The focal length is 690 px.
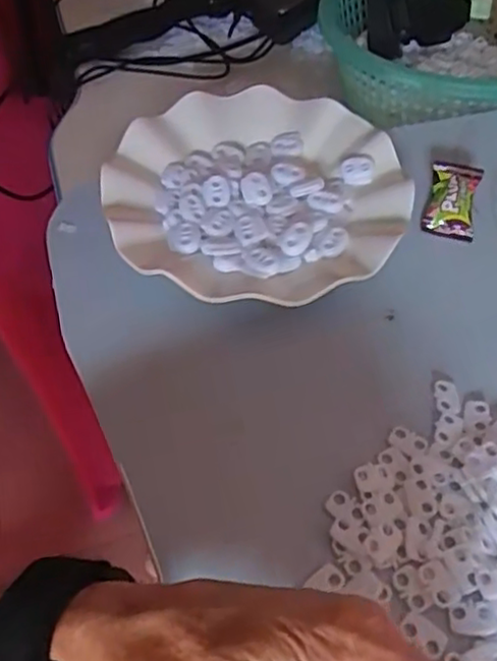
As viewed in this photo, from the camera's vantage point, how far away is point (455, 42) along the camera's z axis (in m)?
0.642

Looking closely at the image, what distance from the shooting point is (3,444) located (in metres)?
1.346

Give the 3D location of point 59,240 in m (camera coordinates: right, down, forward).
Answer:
(-0.114, -0.055, 0.414)

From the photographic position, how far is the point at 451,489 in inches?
12.47

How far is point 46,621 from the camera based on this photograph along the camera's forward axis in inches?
8.75

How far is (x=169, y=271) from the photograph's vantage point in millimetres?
365

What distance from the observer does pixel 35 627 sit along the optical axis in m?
0.222

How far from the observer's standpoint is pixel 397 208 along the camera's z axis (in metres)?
0.400

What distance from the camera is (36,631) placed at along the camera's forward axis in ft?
0.724

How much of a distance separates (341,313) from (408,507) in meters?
0.114

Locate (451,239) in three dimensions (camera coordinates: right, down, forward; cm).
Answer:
(12.5, -5.6, 41.6)

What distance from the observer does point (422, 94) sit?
51.8 centimetres

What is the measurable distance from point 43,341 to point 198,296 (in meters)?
0.442

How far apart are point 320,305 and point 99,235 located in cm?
13.4

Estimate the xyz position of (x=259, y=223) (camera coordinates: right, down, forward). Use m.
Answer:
(0.006, -0.063, 0.395)

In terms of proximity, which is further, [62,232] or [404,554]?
[62,232]

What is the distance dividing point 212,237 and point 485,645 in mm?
238

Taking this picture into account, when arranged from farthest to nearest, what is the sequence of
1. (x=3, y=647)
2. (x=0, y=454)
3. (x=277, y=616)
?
(x=0, y=454) → (x=3, y=647) → (x=277, y=616)

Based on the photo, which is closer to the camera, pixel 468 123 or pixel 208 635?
pixel 208 635

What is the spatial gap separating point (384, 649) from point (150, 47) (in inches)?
25.62

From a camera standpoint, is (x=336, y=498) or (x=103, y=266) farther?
(x=103, y=266)

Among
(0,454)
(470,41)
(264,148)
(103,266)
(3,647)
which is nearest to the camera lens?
(3,647)
